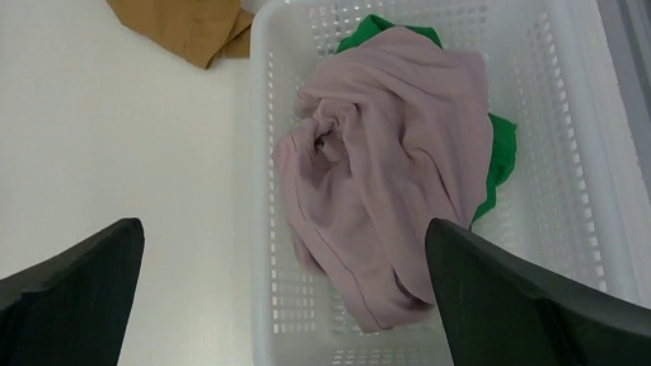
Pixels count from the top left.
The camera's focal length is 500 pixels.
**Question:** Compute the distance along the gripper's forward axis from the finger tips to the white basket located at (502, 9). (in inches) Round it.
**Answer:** 12

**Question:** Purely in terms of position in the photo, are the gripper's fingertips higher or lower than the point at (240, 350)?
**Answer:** Higher.

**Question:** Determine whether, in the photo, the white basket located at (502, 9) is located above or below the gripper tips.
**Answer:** Above.

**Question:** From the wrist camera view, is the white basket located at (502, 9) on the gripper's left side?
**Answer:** No.

